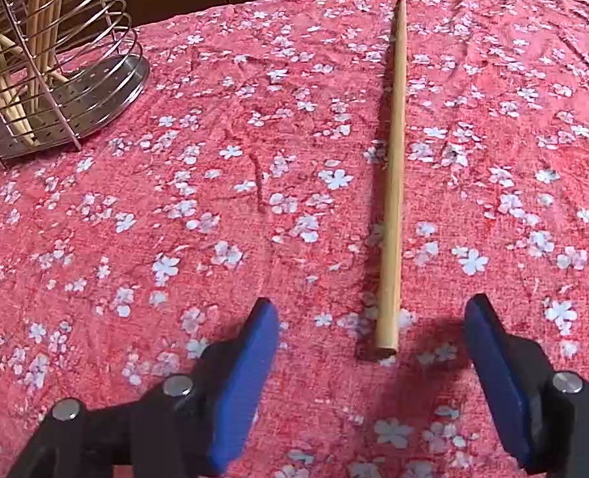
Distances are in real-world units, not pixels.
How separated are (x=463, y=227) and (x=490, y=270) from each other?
20 millimetres

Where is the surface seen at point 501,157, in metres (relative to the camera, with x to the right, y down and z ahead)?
(0.088, -0.035, 0.154)

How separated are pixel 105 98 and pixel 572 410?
256mm

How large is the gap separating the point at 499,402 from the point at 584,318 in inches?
2.31

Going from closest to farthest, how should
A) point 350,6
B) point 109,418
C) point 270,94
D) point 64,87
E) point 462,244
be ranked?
point 109,418 → point 462,244 → point 270,94 → point 64,87 → point 350,6

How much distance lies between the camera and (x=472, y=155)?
0.514ft

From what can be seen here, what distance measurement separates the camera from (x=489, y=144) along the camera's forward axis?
0.160 meters

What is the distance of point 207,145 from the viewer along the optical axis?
18.7cm

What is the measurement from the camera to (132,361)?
0.128 metres

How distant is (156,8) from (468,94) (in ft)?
4.385

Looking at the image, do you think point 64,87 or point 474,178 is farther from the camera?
point 64,87

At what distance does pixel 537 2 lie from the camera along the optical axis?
24.8cm

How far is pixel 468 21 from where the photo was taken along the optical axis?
0.229 metres

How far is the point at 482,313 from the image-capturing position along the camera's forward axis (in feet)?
0.320

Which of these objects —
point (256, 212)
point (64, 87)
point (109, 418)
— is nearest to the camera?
point (109, 418)

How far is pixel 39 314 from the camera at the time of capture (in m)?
0.146

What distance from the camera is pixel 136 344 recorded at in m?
0.132

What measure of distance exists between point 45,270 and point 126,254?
0.047m

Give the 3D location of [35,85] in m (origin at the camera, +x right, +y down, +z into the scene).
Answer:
(-0.180, -0.095, 0.216)

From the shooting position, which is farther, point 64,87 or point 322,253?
point 64,87

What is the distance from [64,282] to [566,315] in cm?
19.2

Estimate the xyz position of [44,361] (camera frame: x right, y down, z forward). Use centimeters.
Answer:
(-10.1, 4.9, 13.3)

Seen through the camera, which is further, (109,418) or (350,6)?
(350,6)
